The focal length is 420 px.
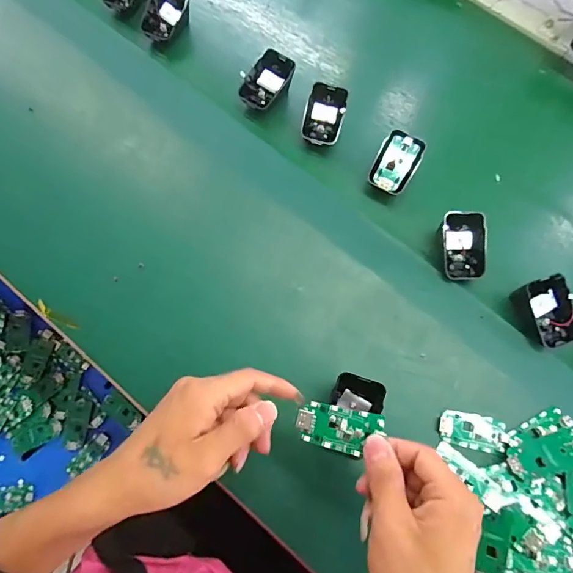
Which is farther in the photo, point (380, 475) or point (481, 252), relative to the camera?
point (481, 252)

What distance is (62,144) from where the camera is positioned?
462 mm

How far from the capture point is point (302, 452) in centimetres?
67.1

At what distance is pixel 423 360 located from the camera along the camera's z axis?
0.41 meters

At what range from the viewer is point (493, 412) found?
0.40 metres

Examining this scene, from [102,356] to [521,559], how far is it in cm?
44.2

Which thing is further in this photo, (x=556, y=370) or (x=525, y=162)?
(x=525, y=162)

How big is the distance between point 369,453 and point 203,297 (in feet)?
0.94

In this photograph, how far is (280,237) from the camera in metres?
0.51

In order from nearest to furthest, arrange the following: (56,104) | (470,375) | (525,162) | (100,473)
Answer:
(100,473) → (470,375) → (56,104) → (525,162)

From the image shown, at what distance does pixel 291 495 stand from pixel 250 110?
56.6 cm

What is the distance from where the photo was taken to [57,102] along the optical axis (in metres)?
0.48

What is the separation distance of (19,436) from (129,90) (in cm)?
47.8

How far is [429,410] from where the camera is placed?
0.40m

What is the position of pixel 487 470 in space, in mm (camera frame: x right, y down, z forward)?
(181, 165, 374)

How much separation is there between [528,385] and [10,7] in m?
0.76

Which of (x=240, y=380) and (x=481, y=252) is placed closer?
(x=240, y=380)

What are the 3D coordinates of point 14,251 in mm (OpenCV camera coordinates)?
(-275, -35, 422)

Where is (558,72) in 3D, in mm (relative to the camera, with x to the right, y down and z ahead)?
(402, -316, 614)

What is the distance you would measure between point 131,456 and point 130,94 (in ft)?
1.38

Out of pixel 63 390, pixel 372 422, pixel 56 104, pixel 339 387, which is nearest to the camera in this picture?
pixel 372 422

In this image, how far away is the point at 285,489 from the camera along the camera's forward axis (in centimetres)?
65.6

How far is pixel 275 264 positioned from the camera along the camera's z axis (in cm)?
50.7
